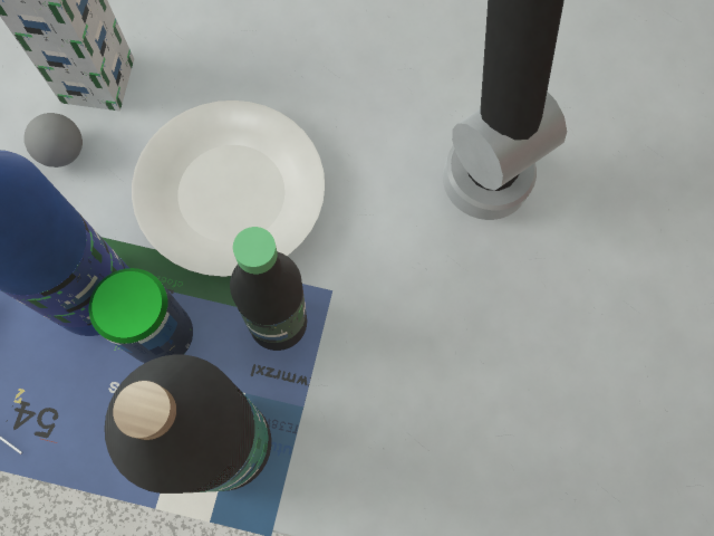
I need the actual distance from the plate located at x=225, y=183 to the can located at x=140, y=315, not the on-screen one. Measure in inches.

8.5 inches.

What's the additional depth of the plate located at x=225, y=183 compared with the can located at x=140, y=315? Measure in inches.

6.6 inches.

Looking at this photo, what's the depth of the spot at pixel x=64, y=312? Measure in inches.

23.4 inches.

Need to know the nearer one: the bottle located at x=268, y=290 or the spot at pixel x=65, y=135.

The bottle located at x=268, y=290.

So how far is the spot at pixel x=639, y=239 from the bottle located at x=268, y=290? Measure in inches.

17.2 inches.

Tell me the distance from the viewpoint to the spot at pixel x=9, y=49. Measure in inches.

30.8 inches.

